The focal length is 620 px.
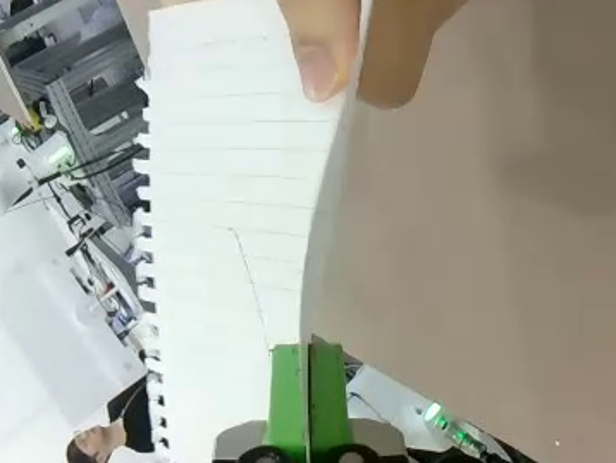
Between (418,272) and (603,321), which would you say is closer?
(603,321)

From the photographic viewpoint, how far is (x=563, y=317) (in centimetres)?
36.4

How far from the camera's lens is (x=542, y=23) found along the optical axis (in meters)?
0.260

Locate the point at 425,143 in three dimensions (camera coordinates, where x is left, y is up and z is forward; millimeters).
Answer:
(-72, 54, 378)

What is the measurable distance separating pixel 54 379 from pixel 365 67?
240.3cm

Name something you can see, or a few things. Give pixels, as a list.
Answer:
- paper [252, 216]

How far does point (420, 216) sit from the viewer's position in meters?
0.426

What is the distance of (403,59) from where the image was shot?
0.161 meters

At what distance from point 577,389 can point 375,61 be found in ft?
1.062

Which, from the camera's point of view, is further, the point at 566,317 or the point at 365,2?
the point at 566,317

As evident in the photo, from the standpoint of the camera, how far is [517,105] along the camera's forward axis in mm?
301

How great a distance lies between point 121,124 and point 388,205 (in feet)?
5.981

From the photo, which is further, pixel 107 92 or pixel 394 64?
pixel 107 92

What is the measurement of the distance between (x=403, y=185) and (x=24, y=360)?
2.200 meters

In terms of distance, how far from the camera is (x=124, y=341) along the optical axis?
2.325m

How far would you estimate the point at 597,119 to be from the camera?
0.869 feet

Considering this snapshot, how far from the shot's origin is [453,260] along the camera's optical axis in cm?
42.7

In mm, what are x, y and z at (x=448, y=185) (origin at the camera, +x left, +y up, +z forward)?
(-87, 29, 385)
